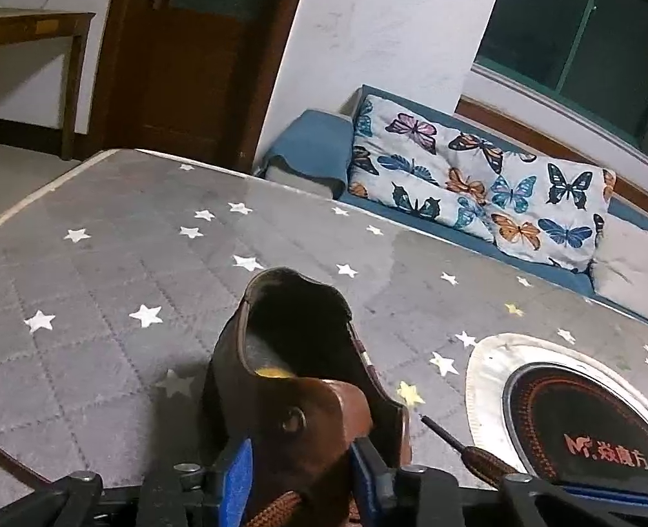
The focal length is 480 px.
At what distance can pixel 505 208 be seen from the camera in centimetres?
183.9

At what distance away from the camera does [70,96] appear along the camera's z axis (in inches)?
80.04

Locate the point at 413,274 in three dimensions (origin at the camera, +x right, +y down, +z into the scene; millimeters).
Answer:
(96, 11, 512)

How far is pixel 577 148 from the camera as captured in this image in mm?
2449

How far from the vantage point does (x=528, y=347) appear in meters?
0.464

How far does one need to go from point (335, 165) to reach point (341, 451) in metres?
1.284

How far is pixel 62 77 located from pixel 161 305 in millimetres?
2251

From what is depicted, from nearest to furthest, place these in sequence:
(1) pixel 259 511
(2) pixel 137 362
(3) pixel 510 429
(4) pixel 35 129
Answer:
(1) pixel 259 511, (2) pixel 137 362, (3) pixel 510 429, (4) pixel 35 129

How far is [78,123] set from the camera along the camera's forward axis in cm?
211.4

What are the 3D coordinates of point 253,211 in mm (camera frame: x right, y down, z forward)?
(-78, -59, 530)

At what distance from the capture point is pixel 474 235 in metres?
1.747

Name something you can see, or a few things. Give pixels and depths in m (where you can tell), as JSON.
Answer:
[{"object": "brown shoe", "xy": [298, 367]}, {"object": "round silver plate", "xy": [583, 431], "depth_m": 0.366}]

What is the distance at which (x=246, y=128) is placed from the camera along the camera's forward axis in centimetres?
209.5

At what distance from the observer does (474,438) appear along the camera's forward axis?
0.312 meters

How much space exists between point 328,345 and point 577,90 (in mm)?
2926

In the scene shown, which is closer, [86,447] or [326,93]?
[86,447]

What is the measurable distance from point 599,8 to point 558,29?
13.32 inches

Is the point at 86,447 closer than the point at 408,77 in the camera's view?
Yes
